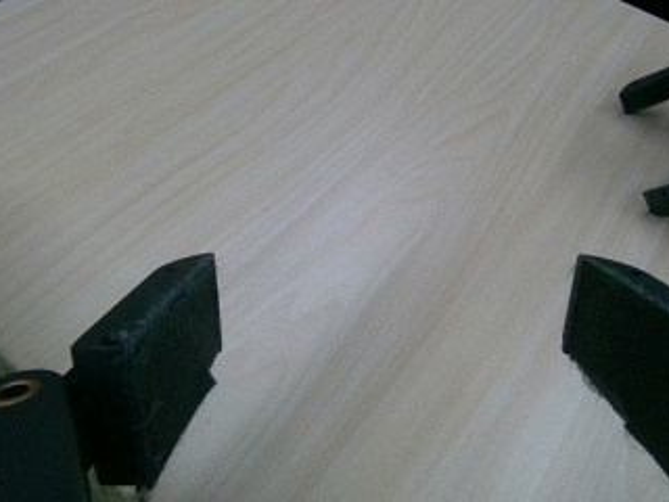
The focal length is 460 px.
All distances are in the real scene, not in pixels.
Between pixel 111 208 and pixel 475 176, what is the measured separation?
0.228 meters

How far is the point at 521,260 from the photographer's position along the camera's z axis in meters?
0.269

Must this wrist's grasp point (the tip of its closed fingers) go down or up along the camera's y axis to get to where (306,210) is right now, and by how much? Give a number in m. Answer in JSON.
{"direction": "up", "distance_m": 0.032}

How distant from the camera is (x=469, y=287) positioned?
0.258m

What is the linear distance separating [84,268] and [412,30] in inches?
11.99

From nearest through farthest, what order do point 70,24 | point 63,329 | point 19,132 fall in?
1. point 63,329
2. point 19,132
3. point 70,24

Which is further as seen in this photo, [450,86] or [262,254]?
[450,86]

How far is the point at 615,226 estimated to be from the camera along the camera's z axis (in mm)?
285

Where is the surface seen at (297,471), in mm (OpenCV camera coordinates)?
(-16, 101, 207)

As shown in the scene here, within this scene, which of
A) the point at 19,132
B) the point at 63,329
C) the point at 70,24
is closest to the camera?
the point at 63,329

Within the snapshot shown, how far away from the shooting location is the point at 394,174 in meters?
0.296

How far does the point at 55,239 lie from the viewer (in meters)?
0.260

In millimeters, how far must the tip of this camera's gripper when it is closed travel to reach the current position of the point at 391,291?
142

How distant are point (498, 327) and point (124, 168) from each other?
0.243 m

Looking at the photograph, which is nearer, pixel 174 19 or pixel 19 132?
pixel 19 132

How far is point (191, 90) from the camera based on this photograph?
0.323 metres

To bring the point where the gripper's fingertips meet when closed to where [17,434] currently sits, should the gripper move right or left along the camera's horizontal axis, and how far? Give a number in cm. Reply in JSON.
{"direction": "left", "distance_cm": 5.2}

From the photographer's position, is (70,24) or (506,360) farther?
(70,24)

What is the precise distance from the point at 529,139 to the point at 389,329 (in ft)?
0.599

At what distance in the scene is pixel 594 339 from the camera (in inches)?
3.31

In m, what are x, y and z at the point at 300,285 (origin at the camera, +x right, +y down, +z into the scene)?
(-0.019, 0.019, 0.253)

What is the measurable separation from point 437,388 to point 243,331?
0.341 feet

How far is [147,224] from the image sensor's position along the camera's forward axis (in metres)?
0.267

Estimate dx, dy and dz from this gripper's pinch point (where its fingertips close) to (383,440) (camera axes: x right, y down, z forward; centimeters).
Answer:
(0.9, 8.3, 10.2)

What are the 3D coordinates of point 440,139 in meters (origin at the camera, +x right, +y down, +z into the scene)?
(0.074, -0.078, 0.314)

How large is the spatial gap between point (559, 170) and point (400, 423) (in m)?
0.206

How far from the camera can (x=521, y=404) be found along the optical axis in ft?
0.742
